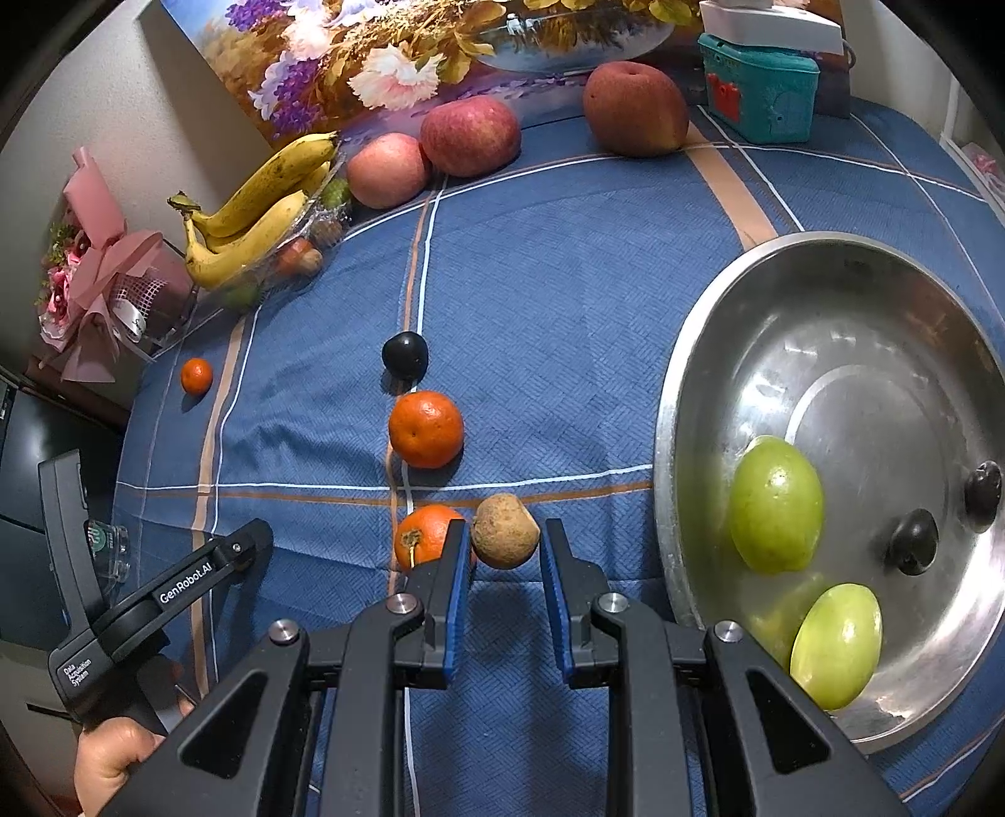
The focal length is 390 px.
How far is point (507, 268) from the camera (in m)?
0.212
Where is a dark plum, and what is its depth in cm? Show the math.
Pixel: (406, 356)
Endpoints: (389, 373), (426, 342)
Size in pixels = sqrt((426 - 389)**2 + (373 - 342)**2) = 48 px
Physical size ~ 2.7 cm
Distance = focal length * physical size / size in pixels = 390 * 2.7 / 48 = 21.9 cm
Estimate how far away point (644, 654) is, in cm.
6.0
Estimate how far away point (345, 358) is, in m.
0.237
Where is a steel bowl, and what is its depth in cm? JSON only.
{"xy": [691, 390], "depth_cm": 13.2}
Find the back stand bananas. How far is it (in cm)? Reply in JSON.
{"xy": [258, 214], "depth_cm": 27.0}
